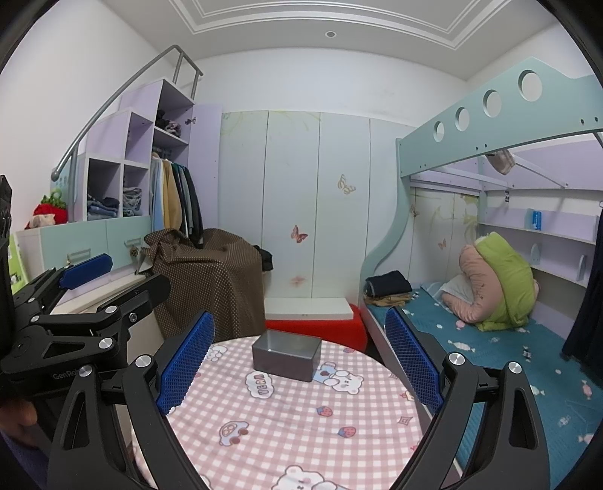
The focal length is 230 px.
In camera coordinates, the spot at pixel 265,273 has a depth of 1.8 m.
Out of the spot at pixel 195,262 and the spot at pixel 292,314, closest to the camera is the spot at pixel 195,262.
From where the picture was taken, the spot at pixel 410,294 is about 1.5 m away.
The spot at pixel 162,268 lies at a distance from the spot at pixel 328,239 of about 1.2 m.
The distance separating the spot at pixel 195,262 and the spot at pixel 410,294 is roughly 1.4 m.
The distance between the lens and the spot at pixel 162,268 is 1.0 m.
In the real scene, the spot at pixel 265,273 and the spot at pixel 292,314 are separated by 0.4 m, point to point.
